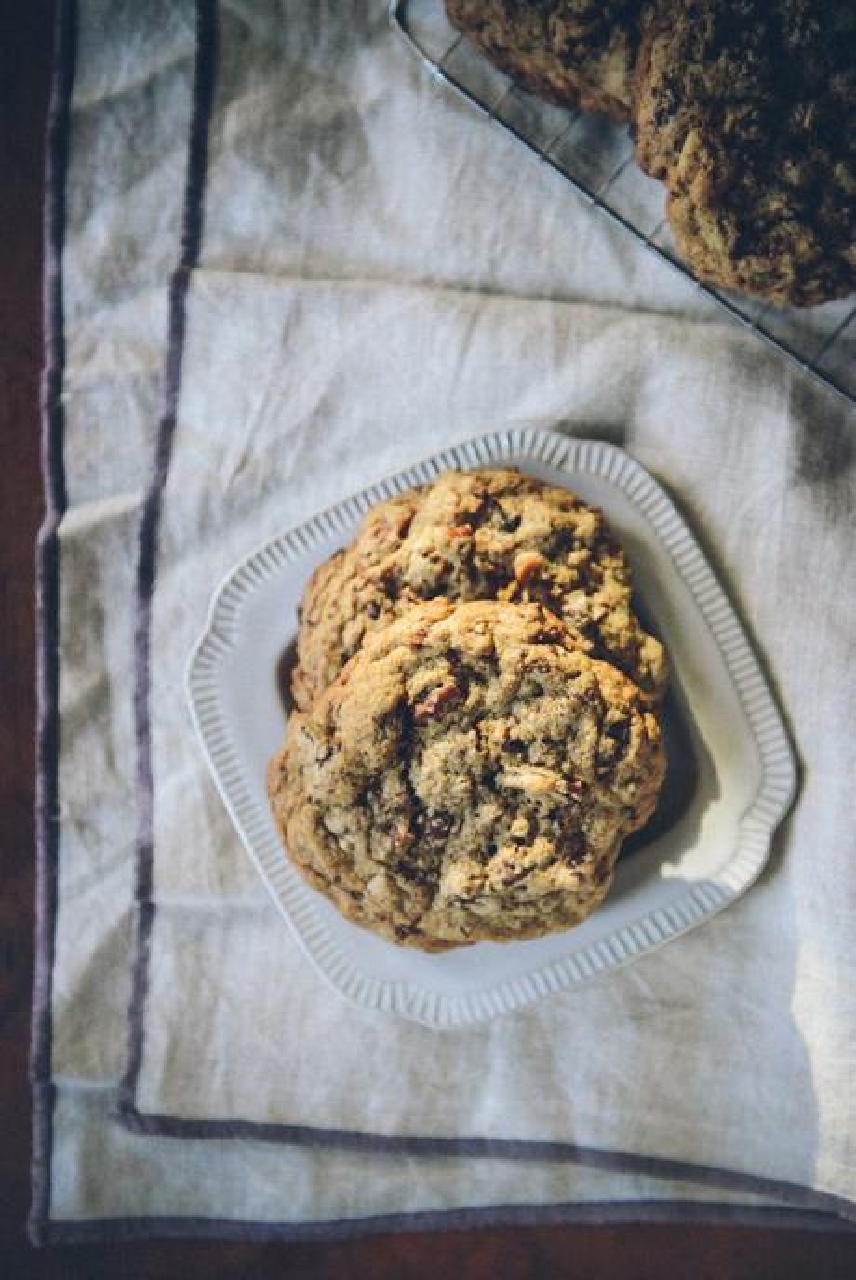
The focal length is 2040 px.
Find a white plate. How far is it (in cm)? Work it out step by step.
Location: (696, 735)
Endpoints: (200, 730), (791, 763)
Apparent size = sqrt((791 - 200)^2 + (763 - 730)^2) = 592 px
Physical size: about 15.5 cm
Depth = focal length * physical size / apparent size = 2040 * 15.5 / 592 = 53.4 cm
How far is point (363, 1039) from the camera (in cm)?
57.1
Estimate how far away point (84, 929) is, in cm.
58.8
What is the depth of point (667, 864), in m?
0.531
